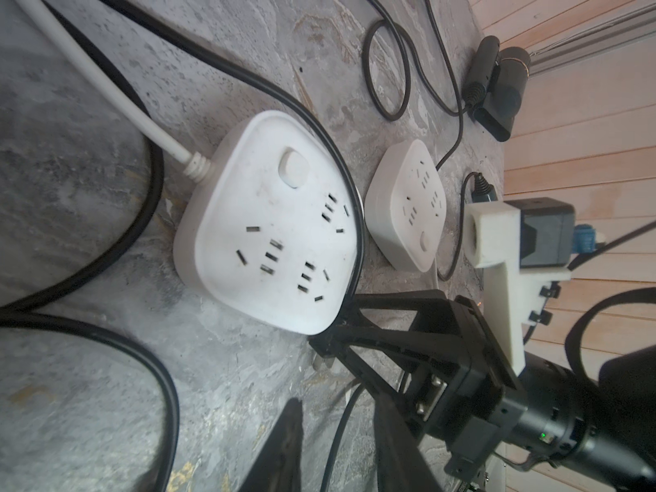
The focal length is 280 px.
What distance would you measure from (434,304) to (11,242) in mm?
215

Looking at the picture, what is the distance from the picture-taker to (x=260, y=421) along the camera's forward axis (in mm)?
165

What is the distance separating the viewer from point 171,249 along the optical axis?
0.434ft

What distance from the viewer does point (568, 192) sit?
57.5 centimetres

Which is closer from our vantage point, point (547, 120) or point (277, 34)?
point (277, 34)

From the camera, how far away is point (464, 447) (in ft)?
0.447

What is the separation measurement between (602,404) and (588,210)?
1.900 feet

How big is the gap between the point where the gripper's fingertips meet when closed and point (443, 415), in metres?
0.080

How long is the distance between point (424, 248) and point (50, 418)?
0.247 metres

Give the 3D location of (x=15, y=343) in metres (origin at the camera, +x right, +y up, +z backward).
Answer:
(-0.106, -0.031, -0.097)

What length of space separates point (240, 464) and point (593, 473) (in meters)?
0.196

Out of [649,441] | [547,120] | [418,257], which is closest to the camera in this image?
[649,441]

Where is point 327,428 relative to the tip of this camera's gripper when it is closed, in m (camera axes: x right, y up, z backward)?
(-0.004, -0.076, -0.111)

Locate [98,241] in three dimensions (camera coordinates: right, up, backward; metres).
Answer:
(-0.091, 0.002, -0.113)

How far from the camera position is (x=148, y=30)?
0.126 metres

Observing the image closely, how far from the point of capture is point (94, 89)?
11.4 cm

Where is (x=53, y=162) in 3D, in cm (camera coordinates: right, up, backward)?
(-10.0, 2.8, -10.5)

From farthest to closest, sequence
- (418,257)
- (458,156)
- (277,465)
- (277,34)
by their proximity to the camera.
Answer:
1. (458,156)
2. (418,257)
3. (277,34)
4. (277,465)

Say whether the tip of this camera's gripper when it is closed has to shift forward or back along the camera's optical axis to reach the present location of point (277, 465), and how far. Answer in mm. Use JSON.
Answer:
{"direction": "back", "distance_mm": 29}

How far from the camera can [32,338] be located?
10.0 cm

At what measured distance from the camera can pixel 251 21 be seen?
0.162m

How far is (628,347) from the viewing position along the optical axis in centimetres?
51.1

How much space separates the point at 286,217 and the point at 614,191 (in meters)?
0.710

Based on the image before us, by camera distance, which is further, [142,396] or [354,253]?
[354,253]

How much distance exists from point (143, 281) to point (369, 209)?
160mm

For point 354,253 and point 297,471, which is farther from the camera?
point 354,253

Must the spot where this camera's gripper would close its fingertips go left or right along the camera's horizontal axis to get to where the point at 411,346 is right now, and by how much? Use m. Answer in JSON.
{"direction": "right", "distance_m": 0.045}
